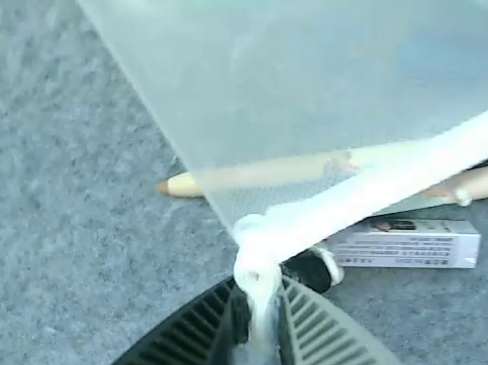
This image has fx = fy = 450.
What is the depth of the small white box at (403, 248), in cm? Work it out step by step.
True size ≈ 2.0 cm
Edges: (403, 219), (403, 268)
Size in pixels = 268 - 219 = 49 px
Depth = focal length * true size / size in pixels = 450 * 2.0 / 49 = 18.4 cm
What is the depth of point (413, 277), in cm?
20.3
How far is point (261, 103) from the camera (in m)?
0.179
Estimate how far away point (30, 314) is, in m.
0.229
